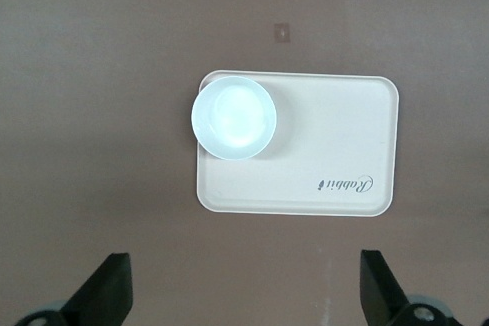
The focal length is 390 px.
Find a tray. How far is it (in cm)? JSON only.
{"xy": [327, 160], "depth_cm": 60.7}
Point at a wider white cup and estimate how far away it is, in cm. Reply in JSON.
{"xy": [234, 110], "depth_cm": 57.9}
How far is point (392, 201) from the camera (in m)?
0.615
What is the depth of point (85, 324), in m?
0.115
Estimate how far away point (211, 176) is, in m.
0.605
